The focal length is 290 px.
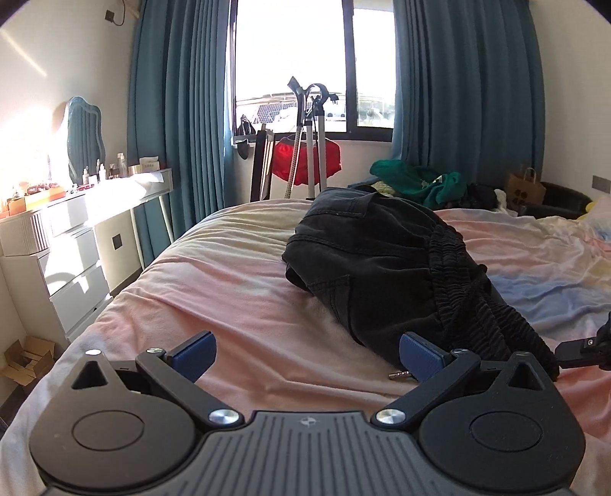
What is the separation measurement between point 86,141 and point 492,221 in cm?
201.6

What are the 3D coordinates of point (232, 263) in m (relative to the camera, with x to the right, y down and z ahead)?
(-0.128, -0.007, 0.472)

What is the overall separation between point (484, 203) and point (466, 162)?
1.620 ft

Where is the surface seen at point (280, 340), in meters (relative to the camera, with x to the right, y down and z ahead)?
(-0.031, 0.080, 0.306)

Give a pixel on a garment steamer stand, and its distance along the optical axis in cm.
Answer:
(321, 150), 118.5 cm

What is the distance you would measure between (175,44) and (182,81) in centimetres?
33.5

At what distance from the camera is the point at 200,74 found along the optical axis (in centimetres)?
145.4

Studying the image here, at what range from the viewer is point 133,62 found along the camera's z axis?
1364mm

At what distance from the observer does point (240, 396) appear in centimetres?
23.6

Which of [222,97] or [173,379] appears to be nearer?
[173,379]

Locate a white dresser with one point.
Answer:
(68, 244)

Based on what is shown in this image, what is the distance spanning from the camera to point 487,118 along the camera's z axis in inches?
58.46

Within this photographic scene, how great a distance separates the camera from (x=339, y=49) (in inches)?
61.61

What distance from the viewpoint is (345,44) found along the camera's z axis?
1.521m

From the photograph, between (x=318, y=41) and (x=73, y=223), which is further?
(x=318, y=41)

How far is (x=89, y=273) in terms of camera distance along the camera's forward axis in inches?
38.70

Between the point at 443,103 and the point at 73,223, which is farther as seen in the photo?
the point at 443,103

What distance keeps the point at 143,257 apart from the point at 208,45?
5.365 ft

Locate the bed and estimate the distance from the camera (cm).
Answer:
(228, 289), 39.8 cm

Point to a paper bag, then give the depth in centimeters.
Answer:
(525, 187), 141.2 centimeters

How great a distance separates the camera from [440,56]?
1.333 metres
